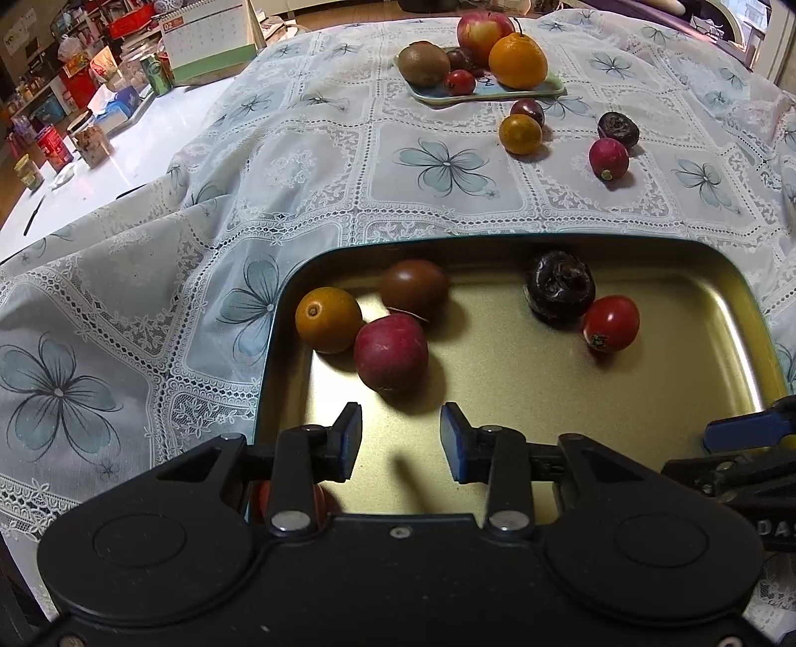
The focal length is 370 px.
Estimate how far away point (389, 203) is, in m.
0.26
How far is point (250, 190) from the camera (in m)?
0.29
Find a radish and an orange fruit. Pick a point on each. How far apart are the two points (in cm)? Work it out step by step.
Radish: at (391, 353), depth ~ 18.1 cm
Orange fruit: at (329, 320), depth ~ 19.5 cm
Offset in the image plane ~ 3.7 cm
Depth offset = 19.5 - 18.1 = 1.4 cm
Total distance = sqrt(offset in the image plane**2 + depth offset**2) = sqrt(3.7**2 + 1.4**2) = 4.0 cm
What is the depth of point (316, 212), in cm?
26.2
